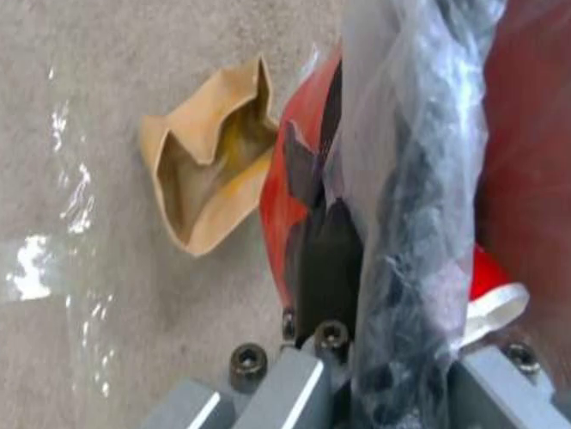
Nearer to camera: the brown cardboard tray near (x=206, y=155), or pixel (x=308, y=163)?
Answer: Going with pixel (x=308, y=163).
How far does pixel (x=430, y=406) lie from the point of view of this shot?
Answer: 0.086m from the camera.
What distance separates pixel (x=75, y=261) from the camera?
Answer: Approximately 0.406m.
